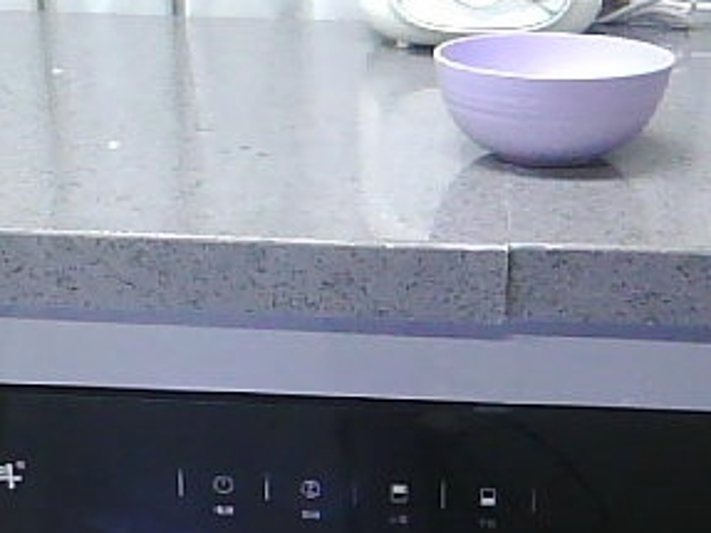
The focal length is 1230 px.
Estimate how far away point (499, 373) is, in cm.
61.6
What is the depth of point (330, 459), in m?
0.650
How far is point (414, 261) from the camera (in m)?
0.581
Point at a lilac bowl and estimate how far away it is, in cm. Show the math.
Pixel: (538, 97)
Edges: (444, 99), (660, 99)
Span in the image = 660 - 444 = 216 px
Actual span ~ 11.7 cm
Depth = focal length * actual span / span in the image = 1230 * 11.7 / 216 = 66.6 cm
